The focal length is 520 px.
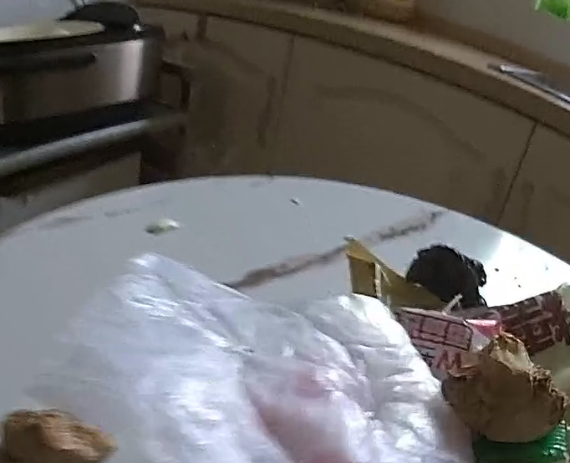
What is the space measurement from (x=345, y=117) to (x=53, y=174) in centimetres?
50.3

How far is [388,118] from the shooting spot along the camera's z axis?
2.738 feet

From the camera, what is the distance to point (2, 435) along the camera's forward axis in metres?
0.192

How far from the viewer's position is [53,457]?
0.628 ft

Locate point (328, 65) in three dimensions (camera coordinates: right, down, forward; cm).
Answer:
(7.1, -28.2, 88.1)

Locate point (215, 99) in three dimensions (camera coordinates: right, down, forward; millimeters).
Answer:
(-136, -269, 1063)

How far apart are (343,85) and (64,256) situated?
0.643 m

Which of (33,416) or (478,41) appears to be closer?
(33,416)

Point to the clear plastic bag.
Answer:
(291, 423)

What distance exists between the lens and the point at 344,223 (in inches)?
16.98

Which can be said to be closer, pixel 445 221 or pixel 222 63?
pixel 445 221

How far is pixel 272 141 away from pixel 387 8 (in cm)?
50.7

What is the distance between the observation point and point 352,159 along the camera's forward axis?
2.956 ft

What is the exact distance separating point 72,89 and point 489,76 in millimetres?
631

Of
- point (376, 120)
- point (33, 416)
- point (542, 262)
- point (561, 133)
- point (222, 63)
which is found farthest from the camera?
point (222, 63)

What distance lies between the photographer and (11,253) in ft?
1.080

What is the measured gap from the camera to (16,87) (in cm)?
76.0

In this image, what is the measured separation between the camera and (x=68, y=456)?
194mm
